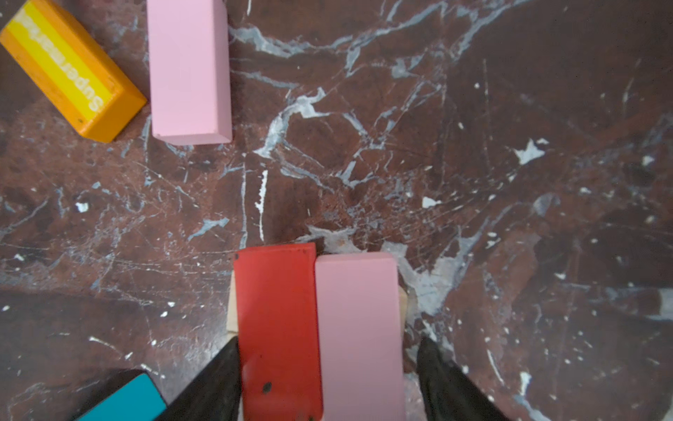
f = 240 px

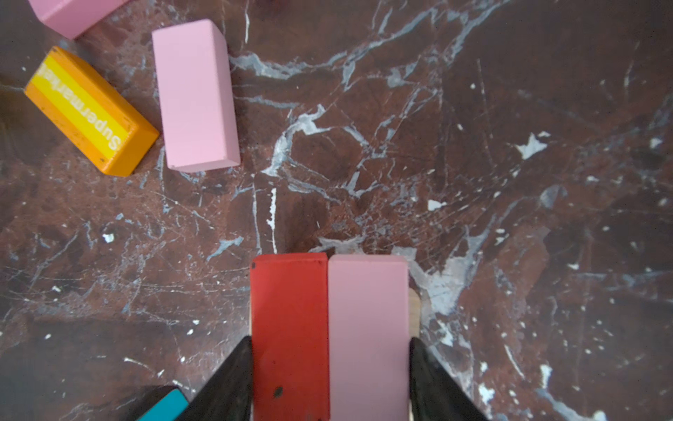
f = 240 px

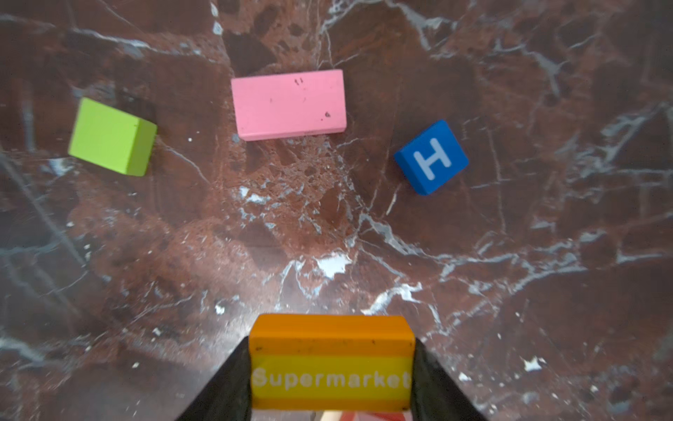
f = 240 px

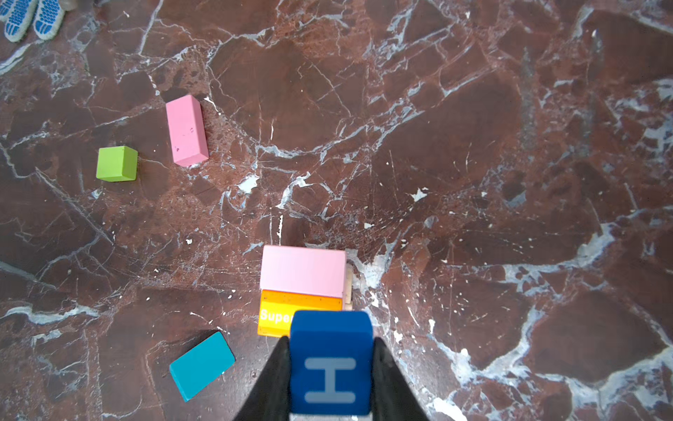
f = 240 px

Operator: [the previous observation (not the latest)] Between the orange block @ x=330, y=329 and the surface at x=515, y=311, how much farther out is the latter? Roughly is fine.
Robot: About 8 cm.
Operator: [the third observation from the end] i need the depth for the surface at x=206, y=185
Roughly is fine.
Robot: About 12 cm.
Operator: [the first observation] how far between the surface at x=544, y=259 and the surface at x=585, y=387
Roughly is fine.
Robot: About 6 cm.
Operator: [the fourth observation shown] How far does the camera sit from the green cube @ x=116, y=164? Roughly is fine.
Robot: About 24 cm.
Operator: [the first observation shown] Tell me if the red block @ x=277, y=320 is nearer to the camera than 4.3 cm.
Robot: No.
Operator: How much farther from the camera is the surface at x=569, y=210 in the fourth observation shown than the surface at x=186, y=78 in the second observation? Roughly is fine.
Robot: 8 cm.
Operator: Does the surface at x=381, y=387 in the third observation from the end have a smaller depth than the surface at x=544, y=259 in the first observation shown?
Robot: Yes.
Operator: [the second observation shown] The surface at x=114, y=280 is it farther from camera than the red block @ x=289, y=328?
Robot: Yes.
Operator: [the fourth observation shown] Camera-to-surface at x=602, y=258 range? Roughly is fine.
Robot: About 18 cm.
